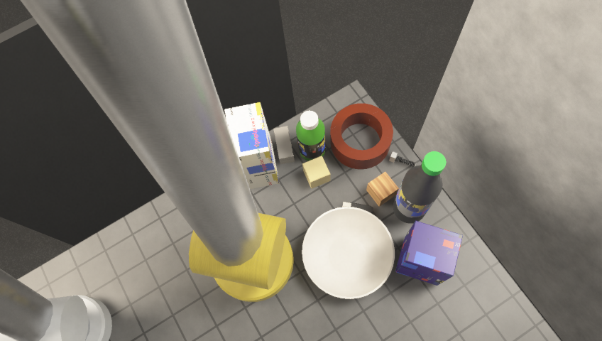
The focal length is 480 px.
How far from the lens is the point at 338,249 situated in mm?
853

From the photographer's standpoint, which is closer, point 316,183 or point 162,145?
point 162,145

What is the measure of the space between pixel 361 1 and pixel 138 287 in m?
1.56

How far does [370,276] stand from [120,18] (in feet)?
2.19

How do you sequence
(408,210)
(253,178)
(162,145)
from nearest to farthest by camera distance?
(162,145) → (408,210) → (253,178)

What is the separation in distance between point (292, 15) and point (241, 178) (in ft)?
5.35

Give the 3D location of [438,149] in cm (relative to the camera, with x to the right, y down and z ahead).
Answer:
(44.6, -6.8, 155.4)

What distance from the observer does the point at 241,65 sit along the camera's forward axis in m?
1.34

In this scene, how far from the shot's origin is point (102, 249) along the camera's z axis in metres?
0.88

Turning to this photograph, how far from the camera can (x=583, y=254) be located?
114.4cm

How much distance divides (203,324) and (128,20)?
675mm

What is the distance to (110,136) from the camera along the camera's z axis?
4.189 feet

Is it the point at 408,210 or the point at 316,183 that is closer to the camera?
the point at 408,210

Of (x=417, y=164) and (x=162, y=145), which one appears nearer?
(x=162, y=145)

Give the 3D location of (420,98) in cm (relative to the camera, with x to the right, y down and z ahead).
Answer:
(45.5, -27.4, 182.2)

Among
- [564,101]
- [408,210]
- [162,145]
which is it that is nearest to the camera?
[162,145]

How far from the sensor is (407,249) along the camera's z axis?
2.397 feet

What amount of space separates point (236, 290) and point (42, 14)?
2.076 feet

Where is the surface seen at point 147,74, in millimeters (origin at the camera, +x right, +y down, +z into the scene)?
(-92, -57, 287)

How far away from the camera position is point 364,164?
2.894ft

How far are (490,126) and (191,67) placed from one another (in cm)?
104.6

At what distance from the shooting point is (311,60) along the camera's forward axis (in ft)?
6.26

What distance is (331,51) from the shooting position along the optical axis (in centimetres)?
191.9
